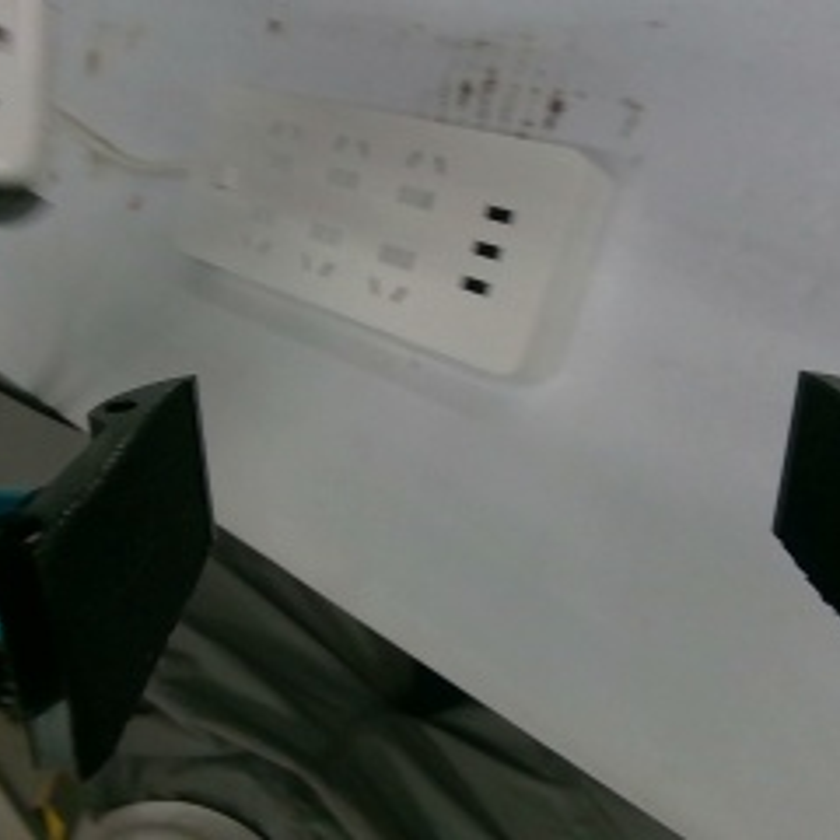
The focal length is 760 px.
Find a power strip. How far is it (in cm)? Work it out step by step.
Position in the image: (418, 222)
Edge pixels: (358, 319), (427, 124)
Apparent size = √((427 - 358)² + (319 - 124)²) = 207 px
True size ≈ 8.5 cm
Depth = focal length × true size / apparent size = 760 × 8.5 / 207 = 31.2 cm
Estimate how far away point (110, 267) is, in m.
0.473
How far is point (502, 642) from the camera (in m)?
0.314
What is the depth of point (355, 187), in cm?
33.0
